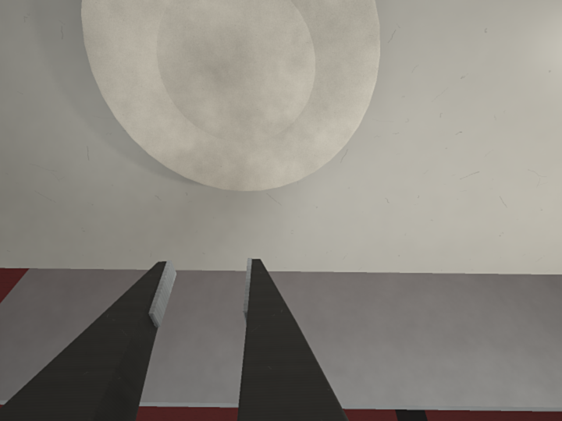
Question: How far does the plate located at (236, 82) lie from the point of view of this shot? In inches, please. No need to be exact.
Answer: around 11 inches

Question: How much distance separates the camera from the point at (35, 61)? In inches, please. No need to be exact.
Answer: around 11 inches

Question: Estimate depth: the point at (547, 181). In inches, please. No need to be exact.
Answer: around 14 inches

